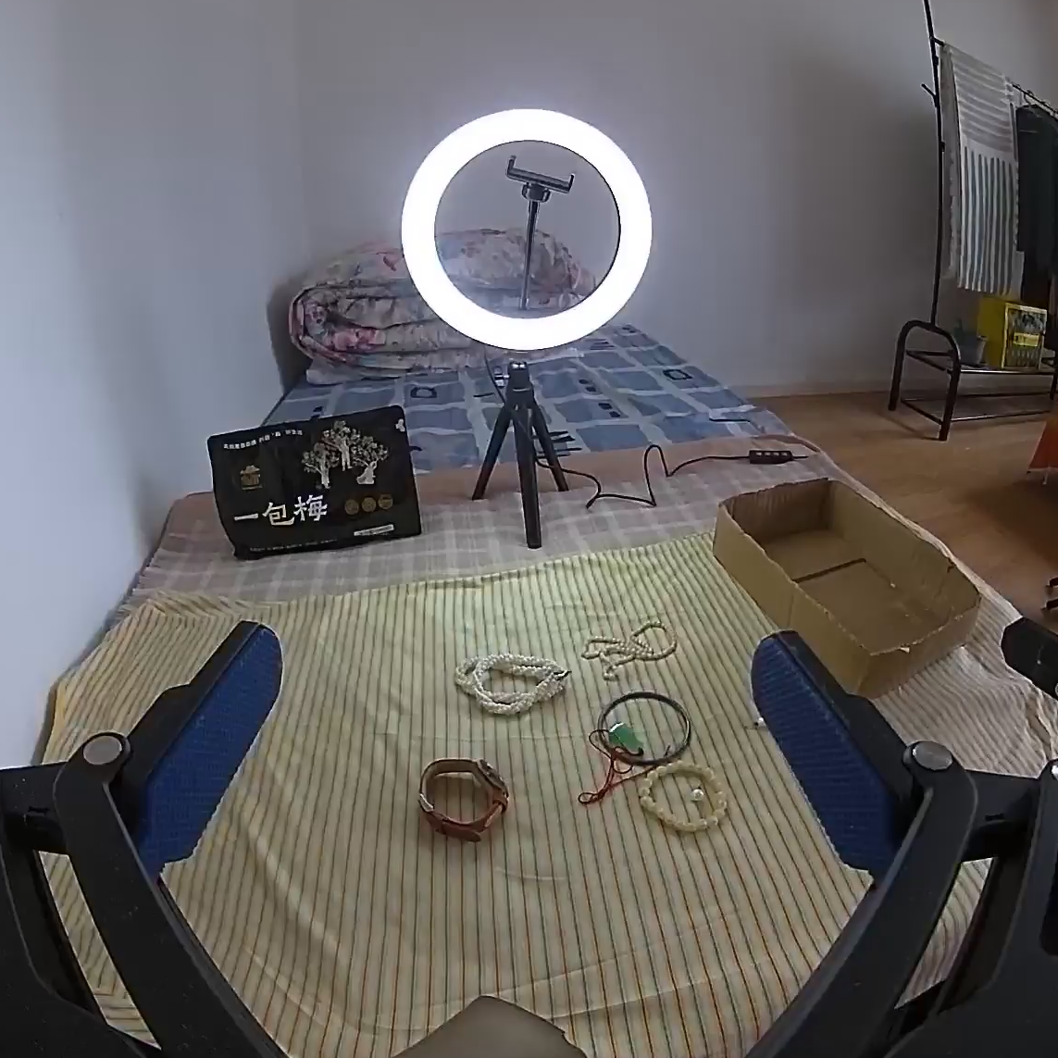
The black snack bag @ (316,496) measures 0.147 meters across.
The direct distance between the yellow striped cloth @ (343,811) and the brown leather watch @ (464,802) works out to 0.084 meters.
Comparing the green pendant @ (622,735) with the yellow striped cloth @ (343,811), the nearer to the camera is the yellow striped cloth.
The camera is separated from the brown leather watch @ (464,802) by 0.338 meters.
